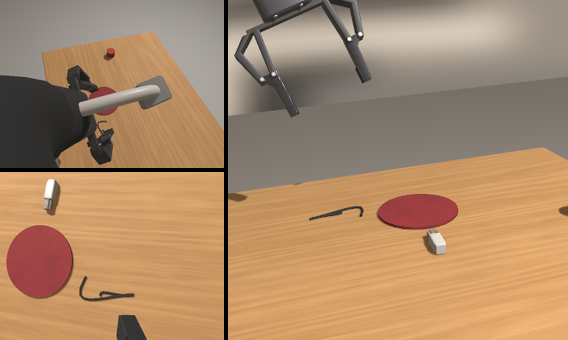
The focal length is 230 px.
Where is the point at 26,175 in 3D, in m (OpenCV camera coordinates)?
(-0.133, -0.125, 0.329)

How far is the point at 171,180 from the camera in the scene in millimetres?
300

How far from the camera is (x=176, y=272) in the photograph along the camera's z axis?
0.963 ft

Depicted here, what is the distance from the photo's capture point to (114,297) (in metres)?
0.299

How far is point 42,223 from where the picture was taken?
1.054 feet

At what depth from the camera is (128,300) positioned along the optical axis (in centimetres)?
29.9

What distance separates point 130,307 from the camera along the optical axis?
29.9cm

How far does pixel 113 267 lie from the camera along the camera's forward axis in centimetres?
30.4

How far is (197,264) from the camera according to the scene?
29.1 cm

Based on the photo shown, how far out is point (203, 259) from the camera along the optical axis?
29.0 centimetres
